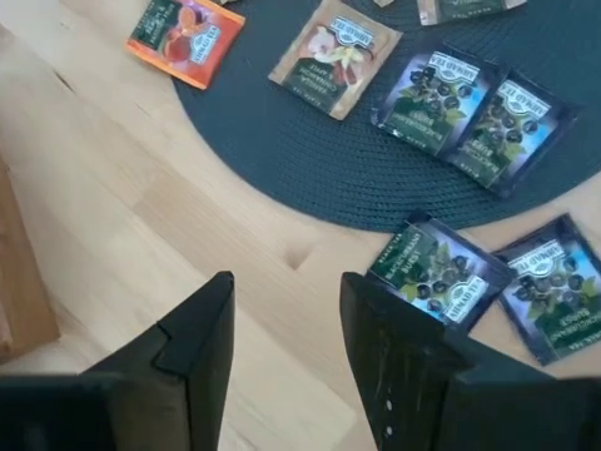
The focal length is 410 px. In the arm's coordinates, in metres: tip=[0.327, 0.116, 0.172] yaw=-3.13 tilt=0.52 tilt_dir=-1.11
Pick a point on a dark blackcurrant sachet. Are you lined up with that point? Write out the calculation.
Dark blackcurrant sachet: pixel (570, 307)
Going straight down, the gripper lands at: (333, 278)
Offset right in the picture ≈ 0.150 m
Offset up in the picture ≈ -0.017 m
Picture right, in the arm's axes = (cos(yaw), sin(yaw)) = (cos(-3.13), sin(-3.13)) = (-1.000, -0.012)
Picture up, in the arm's axes = (-sin(yaw), cos(yaw)) = (0.012, -1.000)
Move = offset right × picture right + offset up × picture up = 0.150 × (-1.000, -0.012) + (-0.017) × (0.012, -1.000) = (-0.150, 0.015) m
Goal = tip + move = (0.327, 0.116) + (-0.150, 0.015) = (0.177, 0.131) m
Distance to move = √((-0.150)² + 0.015²) = 0.151 m
Lined up (within 0.02 m)? 0.151 ≥ 0.02, so no
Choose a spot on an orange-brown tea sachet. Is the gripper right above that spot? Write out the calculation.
Orange-brown tea sachet: pixel (344, 44)
Going straight down, the gripper lands at: (333, 278)
Offset right in the picture ≈ 0.011 m
Offset up in the picture ≈ 0.171 m
Picture right, in the arm's axes = (cos(yaw), sin(yaw)) = (cos(-3.13), sin(-3.13)) = (-1.000, -0.012)
Picture up, in the arm's axes = (-sin(yaw), cos(yaw)) = (0.012, -1.000)
Move = offset right × picture right + offset up × picture up = 0.011 × (-1.000, -0.012) + 0.171 × (0.012, -1.000) = (-0.009, -0.171) m
Goal = tip + move = (0.327, 0.116) + (-0.009, -0.171) = (0.318, -0.055) m
Distance to move = √((-0.009)² + (-0.171)²) = 0.171 m
Lined up (within 0.02 m)? 0.171 ≥ 0.02, so no
